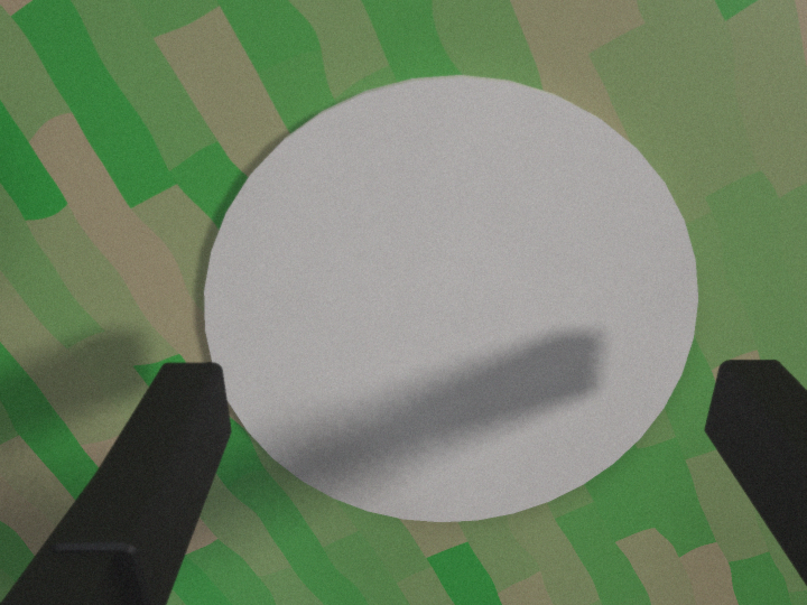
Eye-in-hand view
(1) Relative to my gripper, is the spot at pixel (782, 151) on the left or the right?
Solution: right
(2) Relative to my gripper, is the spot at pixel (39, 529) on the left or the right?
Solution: left
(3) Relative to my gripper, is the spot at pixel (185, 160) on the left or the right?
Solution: left
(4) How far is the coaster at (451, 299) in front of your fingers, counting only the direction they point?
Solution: 2.5 cm
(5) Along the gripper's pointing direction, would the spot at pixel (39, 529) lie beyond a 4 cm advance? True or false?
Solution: false
